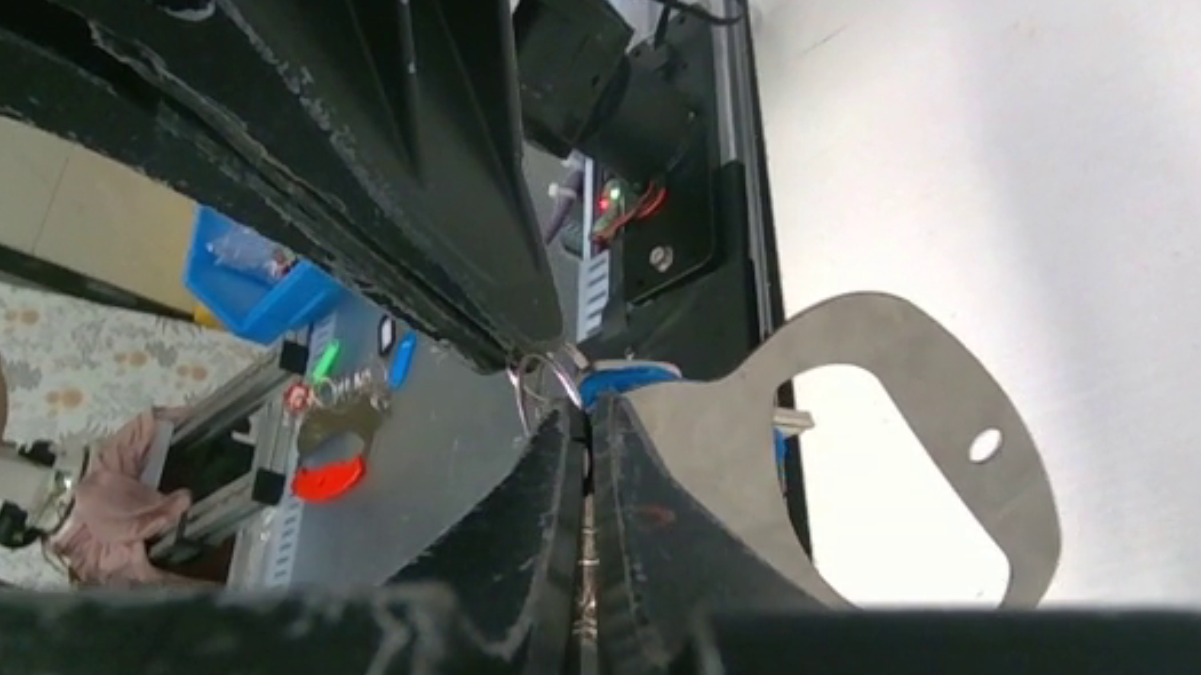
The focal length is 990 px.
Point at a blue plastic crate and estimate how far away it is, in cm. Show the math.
Pixel: (259, 310)
Endpoints: (188, 251), (314, 322)
Apparent size = √((314 - 188)² + (322 - 251)²) = 145 px
Actual size ≈ 13.9 cm
Distance = focal length · actual size / apparent size = 990 · 13.9 / 145 = 94.9 cm
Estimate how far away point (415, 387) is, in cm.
72.9
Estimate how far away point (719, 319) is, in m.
0.510
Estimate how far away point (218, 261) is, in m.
0.924
